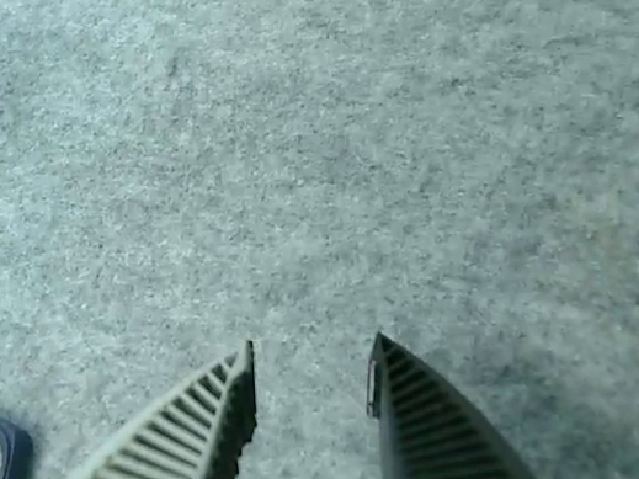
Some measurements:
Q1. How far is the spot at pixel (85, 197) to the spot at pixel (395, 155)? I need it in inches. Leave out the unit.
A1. 4

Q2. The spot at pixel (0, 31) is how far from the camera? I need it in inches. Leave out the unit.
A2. 9

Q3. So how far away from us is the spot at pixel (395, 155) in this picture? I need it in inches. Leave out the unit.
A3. 7

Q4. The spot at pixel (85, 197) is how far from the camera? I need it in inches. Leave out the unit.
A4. 8

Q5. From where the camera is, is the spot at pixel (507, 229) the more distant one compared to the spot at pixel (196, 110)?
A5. No

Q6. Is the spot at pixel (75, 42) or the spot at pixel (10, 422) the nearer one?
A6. spot at pixel (10, 422)

